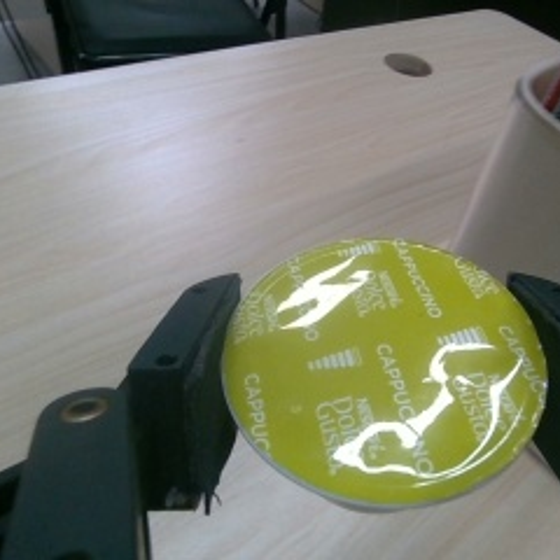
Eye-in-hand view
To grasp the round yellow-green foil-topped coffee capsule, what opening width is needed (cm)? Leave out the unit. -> 5.0
